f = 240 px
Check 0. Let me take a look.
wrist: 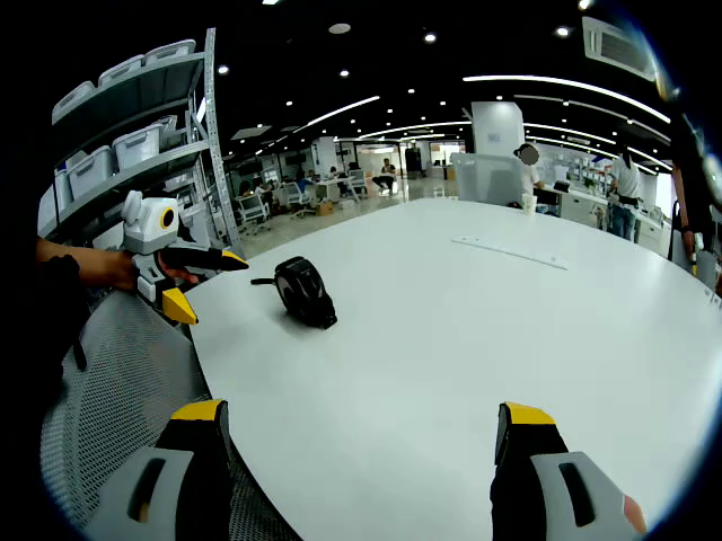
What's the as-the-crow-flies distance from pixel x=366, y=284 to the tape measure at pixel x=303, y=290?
I'd say 132 mm.

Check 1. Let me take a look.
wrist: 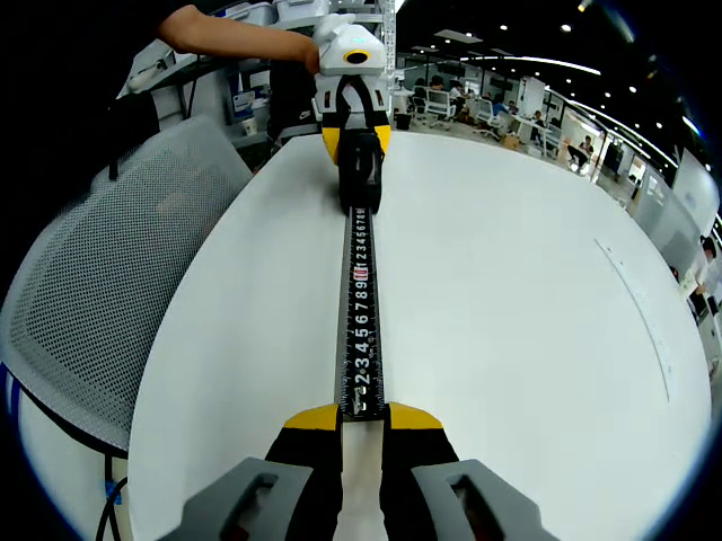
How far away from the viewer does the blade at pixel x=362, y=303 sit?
About 161 mm.

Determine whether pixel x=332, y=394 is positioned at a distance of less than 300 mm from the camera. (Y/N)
Y

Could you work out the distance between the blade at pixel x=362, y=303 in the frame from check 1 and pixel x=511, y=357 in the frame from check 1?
Roughly 117 mm in a straight line.

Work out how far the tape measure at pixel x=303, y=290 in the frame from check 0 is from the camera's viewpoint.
It's 303 mm away.

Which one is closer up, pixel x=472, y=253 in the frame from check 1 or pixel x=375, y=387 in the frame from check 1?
Should be pixel x=375, y=387 in the frame from check 1.

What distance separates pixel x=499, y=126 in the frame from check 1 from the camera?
The camera is 3289 mm from pixel x=499, y=126 in the frame from check 1.

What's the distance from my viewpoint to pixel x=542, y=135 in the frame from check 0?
It's roughly 3879 mm from the lens.

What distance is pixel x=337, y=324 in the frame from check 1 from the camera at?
165 mm or so.

